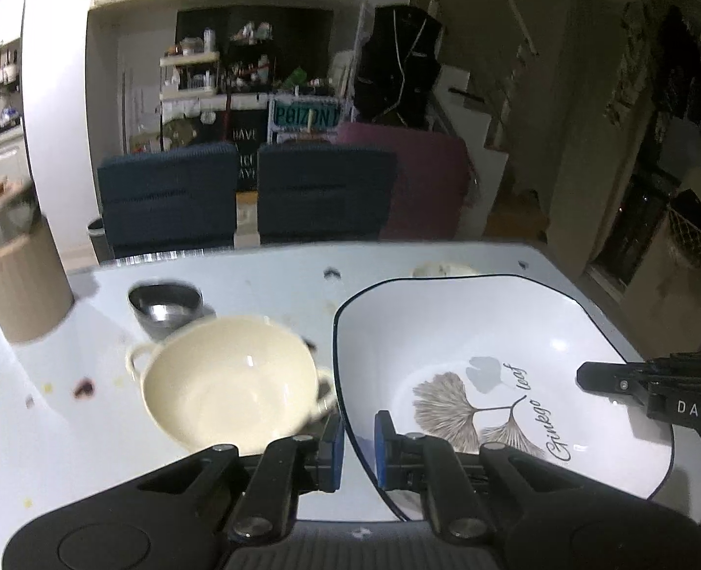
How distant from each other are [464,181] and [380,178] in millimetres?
1460

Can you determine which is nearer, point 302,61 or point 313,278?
point 313,278

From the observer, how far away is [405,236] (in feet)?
7.246

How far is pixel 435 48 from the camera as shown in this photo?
1721 millimetres

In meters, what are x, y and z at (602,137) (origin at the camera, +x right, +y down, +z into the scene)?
(1.830, -1.176, 2.088)

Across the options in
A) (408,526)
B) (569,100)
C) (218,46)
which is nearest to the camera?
(408,526)

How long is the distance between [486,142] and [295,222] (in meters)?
1.820

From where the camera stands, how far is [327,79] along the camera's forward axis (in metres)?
1.918

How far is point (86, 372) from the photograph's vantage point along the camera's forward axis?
372 mm

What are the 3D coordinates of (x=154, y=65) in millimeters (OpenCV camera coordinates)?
(-1228, -1445, 1777)

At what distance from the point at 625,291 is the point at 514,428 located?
8.786 ft

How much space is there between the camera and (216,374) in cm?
39.4

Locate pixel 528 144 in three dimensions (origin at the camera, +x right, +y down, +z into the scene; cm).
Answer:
(134.9, -113.3, 245.1)

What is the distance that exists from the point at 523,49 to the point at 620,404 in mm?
2562

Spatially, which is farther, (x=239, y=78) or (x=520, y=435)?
(x=239, y=78)

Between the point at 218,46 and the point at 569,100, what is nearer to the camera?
the point at 218,46

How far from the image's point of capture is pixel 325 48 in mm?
1992

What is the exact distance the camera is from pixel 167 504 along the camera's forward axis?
5.7 cm

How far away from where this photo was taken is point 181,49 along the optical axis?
1.556 m

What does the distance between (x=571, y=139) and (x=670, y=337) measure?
168.7cm

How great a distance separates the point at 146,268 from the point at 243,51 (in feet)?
5.746

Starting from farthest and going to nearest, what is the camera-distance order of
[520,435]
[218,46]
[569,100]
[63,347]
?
[569,100]
[218,46]
[63,347]
[520,435]

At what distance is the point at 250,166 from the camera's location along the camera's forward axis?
6.531 ft
